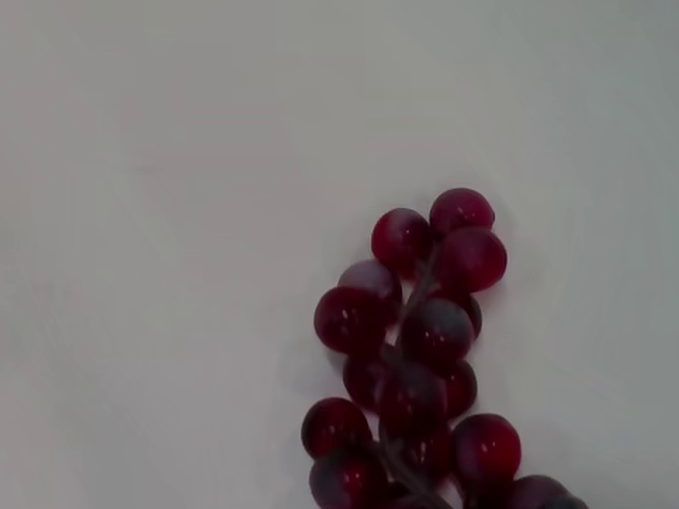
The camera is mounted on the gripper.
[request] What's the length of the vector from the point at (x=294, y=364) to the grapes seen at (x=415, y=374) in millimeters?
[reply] Around 43 millimeters.
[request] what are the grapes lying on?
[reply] The grapes are on a plain, pale grey-white surface.
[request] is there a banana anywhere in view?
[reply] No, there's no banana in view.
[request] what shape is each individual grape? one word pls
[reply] Round
